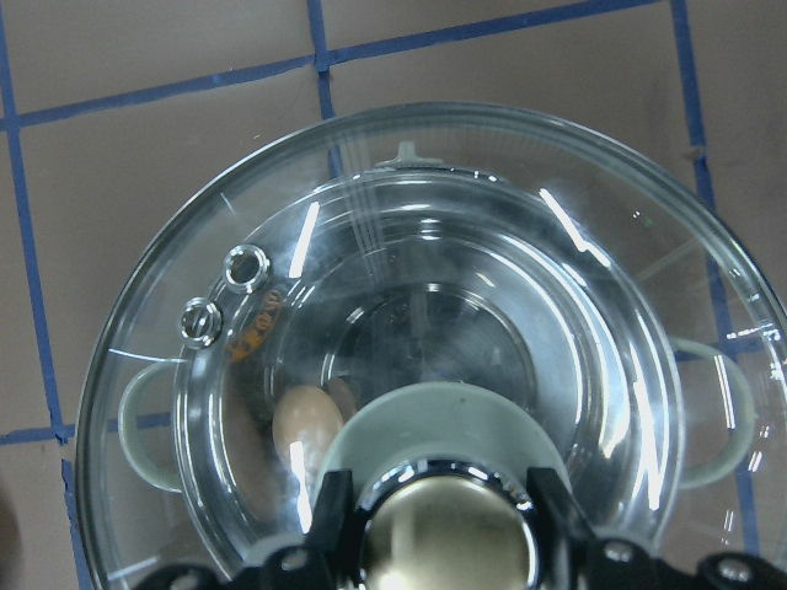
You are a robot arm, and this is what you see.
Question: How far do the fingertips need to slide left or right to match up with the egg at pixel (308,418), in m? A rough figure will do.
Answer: 0.06m to the left

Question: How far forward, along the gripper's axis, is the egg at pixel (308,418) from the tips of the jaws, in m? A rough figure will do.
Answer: 0.12m

